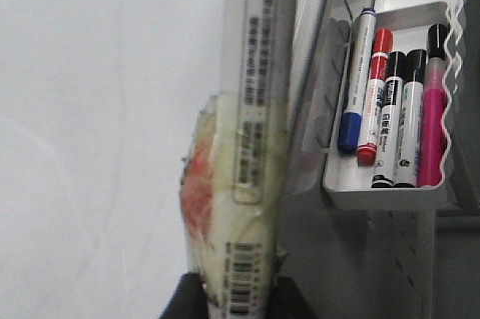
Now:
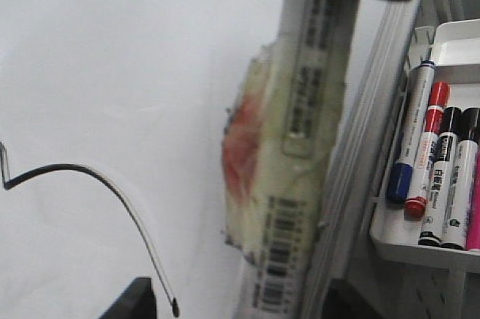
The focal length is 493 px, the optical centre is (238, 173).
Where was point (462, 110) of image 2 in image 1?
[405, 53]
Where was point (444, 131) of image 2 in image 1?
[389, 76]
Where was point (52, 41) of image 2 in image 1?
out of view
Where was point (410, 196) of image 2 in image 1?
[360, 143]
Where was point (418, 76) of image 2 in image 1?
[360, 25]
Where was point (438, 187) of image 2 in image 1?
[387, 131]
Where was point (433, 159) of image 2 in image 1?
[380, 104]
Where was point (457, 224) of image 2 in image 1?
[407, 164]
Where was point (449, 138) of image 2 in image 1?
[394, 82]
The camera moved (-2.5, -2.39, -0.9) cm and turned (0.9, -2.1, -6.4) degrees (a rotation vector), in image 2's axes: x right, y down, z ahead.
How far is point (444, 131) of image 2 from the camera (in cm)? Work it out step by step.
Same point in image 1: (389, 76)
Lens distortion: small
Corrected for the turn = (389, 76) rotated by (-0.9, 2.1, 6.4) degrees = (418, 101)
Disparity in y = 101 - 131 = -30 px
Pixels from centre = 101 - 173 = -72 px
Depth = (focal length * move down - pixels from centre * move ahead) / disparity = (493 * (-2.39) - (-72) * (-0.9)) / (-30) = (-1178.27 - 64.8) / (-30) = -1243.07 / (-30) = 41.4 cm
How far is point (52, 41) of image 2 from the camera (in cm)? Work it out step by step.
Same point in image 1: out of view, so can't triangulate
Depth ≈ 21.4 cm
